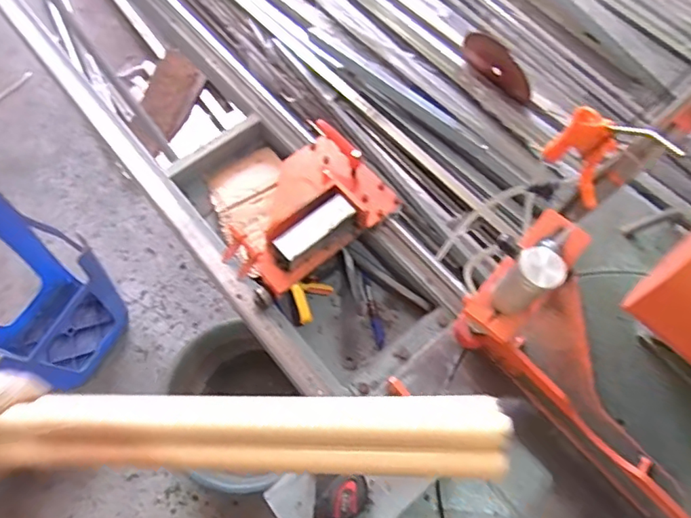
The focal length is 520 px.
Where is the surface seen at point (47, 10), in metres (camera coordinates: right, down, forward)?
(-1.047, -0.874, 1.744)

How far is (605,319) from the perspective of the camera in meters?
0.74

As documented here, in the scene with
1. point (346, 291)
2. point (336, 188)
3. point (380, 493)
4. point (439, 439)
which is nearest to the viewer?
point (439, 439)

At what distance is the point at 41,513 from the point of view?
1.17m

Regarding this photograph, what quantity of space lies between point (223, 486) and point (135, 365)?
1.518 ft

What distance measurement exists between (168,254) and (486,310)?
3.930ft

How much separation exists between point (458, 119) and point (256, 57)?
0.71m

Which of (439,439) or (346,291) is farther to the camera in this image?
(346,291)

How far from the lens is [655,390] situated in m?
0.69

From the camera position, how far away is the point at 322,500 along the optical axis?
0.58 metres

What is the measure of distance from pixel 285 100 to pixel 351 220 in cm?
103.6

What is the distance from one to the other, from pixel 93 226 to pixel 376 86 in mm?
986

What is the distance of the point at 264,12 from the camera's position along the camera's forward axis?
1787mm

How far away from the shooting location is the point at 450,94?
5.153ft

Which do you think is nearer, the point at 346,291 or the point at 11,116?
the point at 346,291

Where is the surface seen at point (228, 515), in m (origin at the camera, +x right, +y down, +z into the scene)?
(-0.279, 0.613, 1.221)

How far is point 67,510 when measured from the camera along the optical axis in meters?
1.18

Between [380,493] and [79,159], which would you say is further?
[79,159]

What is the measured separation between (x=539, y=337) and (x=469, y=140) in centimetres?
92.5

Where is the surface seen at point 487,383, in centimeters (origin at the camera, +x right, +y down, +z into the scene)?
(18.5, 16.3, 69.8)

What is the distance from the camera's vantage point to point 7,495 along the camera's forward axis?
1185 millimetres

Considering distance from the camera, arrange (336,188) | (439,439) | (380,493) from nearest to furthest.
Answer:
1. (439,439)
2. (380,493)
3. (336,188)

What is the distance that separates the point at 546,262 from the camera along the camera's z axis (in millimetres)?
431
